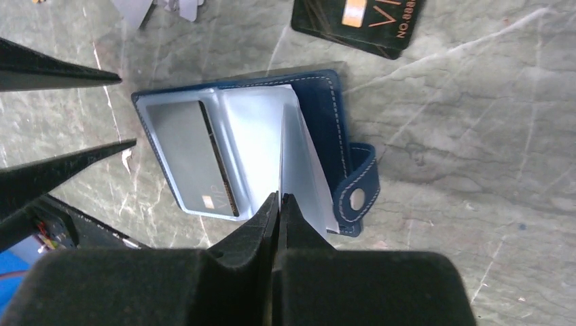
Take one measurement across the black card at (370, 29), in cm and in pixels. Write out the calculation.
True span: about 5.5 cm
Edge pixels: (293, 29), (414, 29)
Span in pixels = 414 - 293 = 121 px
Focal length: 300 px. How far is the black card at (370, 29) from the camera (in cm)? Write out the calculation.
Depth = focal length * true span / span in pixels = 300 * 5.5 / 121 = 13.6 cm
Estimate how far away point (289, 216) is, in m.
0.11
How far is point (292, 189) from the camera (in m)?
0.16
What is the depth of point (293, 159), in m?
0.15
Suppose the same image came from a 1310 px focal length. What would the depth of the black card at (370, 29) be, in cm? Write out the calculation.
Depth = focal length * true span / span in pixels = 1310 * 5.5 / 121 = 59.5 cm
